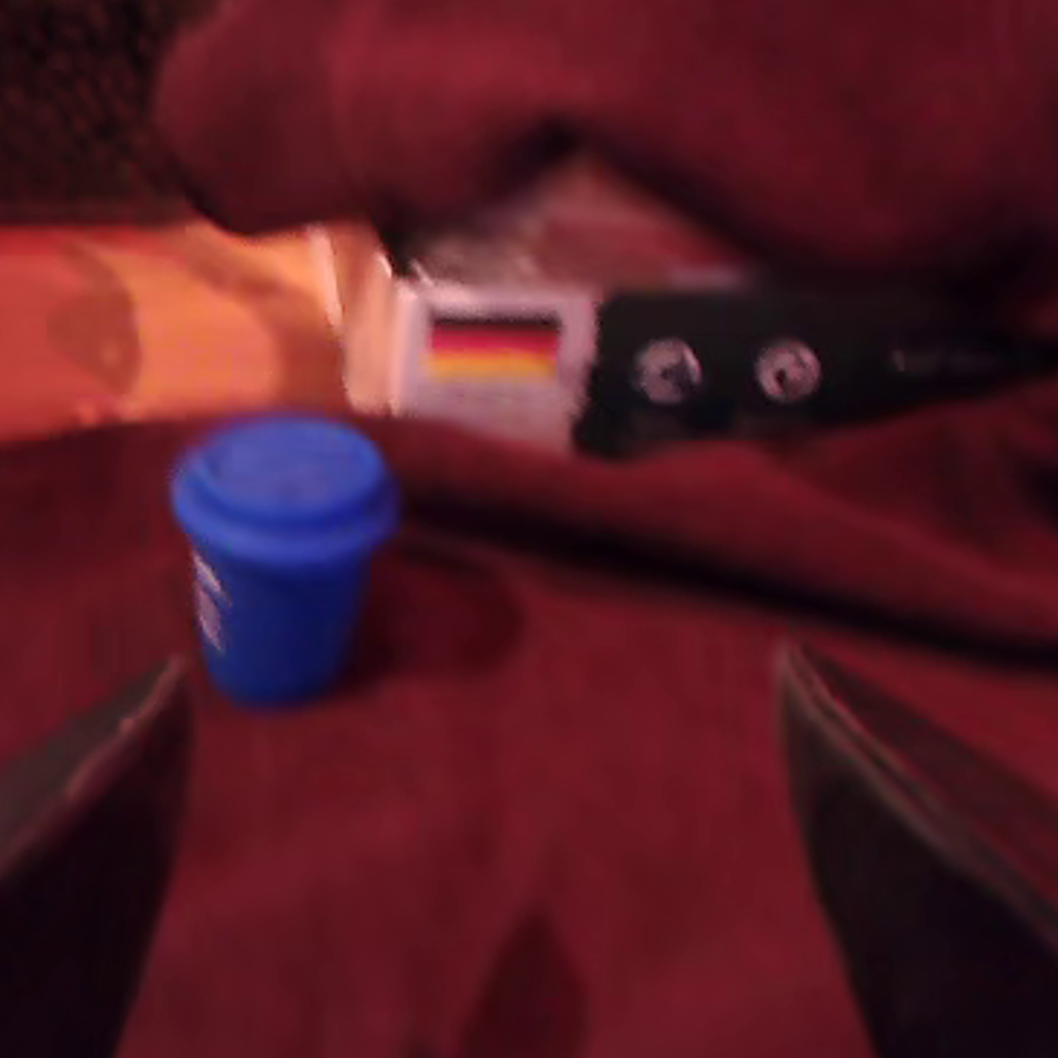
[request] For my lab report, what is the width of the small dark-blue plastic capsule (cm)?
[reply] approximately 3.1 centimeters
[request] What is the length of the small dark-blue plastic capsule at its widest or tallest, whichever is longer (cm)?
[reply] approximately 4.6 centimeters
